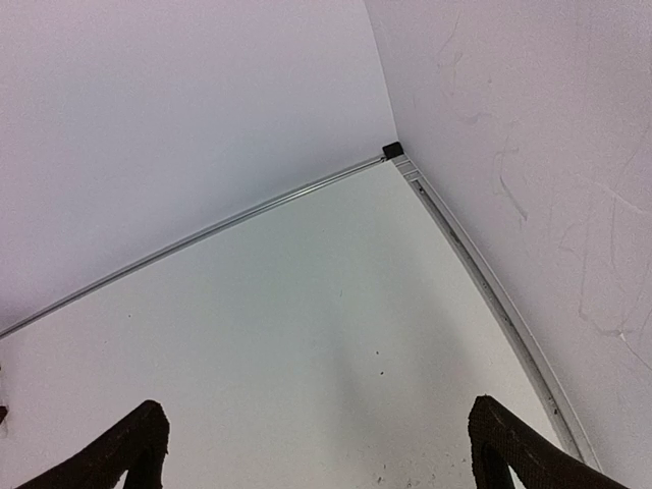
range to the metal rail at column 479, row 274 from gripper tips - 12in
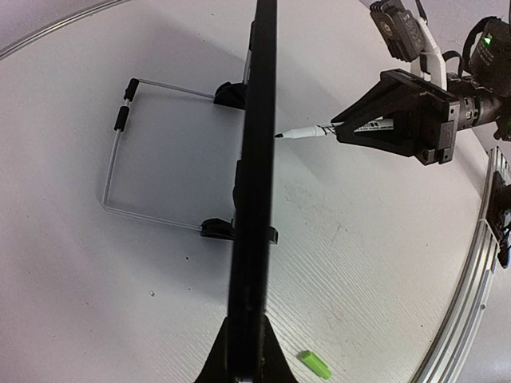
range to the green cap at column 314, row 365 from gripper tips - 8in
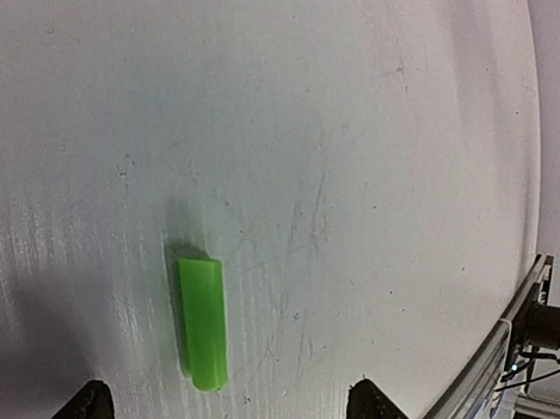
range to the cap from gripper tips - 1in
